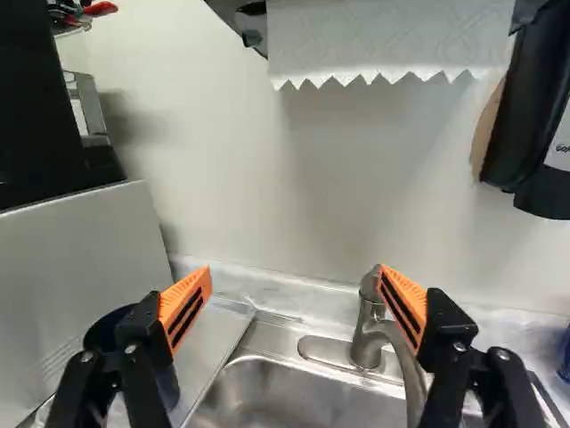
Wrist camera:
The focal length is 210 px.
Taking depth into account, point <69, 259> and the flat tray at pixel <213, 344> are 29.5 centimeters apart.
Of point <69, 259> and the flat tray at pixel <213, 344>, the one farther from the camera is the flat tray at pixel <213, 344>.
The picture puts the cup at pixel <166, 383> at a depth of 31.4 centimeters.
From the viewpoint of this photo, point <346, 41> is 17.1 centimeters away.
